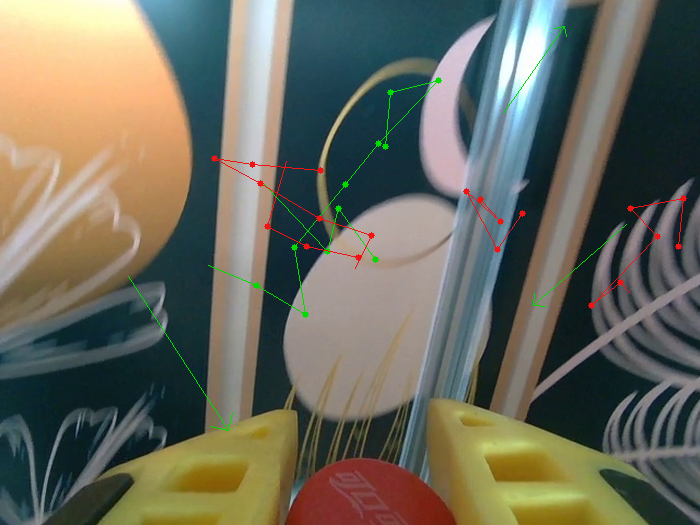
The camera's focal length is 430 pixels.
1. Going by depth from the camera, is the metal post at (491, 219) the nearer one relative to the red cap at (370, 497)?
No.
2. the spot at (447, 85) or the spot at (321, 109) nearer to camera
The spot at (321, 109).
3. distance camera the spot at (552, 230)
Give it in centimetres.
41.1cm.
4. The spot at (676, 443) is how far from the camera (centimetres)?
33.8cm.
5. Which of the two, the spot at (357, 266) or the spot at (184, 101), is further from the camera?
The spot at (357, 266).
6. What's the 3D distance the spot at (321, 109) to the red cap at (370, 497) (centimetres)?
31.3cm.
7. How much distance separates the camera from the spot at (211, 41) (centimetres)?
28.3cm.
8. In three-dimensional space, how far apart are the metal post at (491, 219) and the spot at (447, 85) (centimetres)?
13.9cm.
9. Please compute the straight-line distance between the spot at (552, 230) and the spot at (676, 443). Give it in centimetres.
20.0cm.
